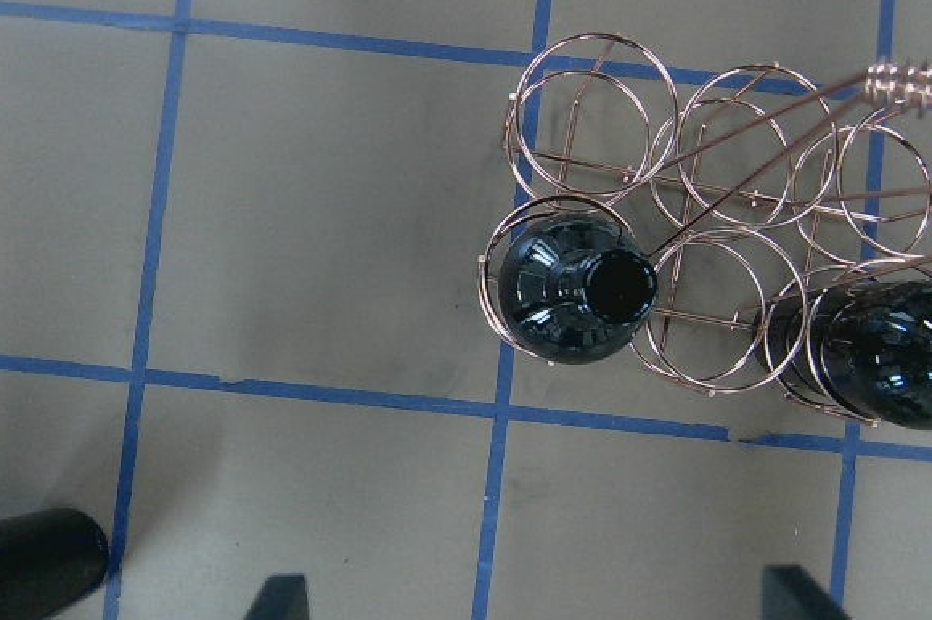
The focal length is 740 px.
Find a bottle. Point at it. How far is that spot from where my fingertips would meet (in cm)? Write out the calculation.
Where the fingertips would meet: at (530, 587), depth ≈ 16.0 cm
Bottle: at (576, 277), depth ≈ 26.2 cm
Forward = object depth − fingertip depth = 26.2 − 16.0 = 10.2 cm
Right of the fingertips ≈ 2.3 cm
Down from the fingertips ≈ -7.1 cm
Total distance = √(forward² + right² + down²) = √(10.2² + 2.3² + (-7.1)²) = 12.6 cm
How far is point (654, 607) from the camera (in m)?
0.50
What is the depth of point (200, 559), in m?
0.50
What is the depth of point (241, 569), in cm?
49.6
